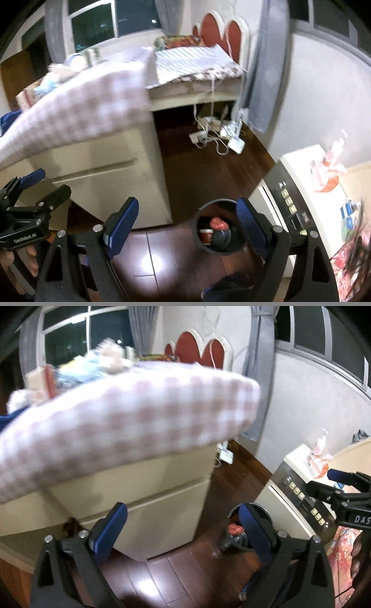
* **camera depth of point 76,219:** 28.1 inches
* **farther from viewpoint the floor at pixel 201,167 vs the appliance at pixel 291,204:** The floor
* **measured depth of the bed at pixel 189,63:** 41.1 inches
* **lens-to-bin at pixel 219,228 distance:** 26.3 inches
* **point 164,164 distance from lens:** 39.5 inches
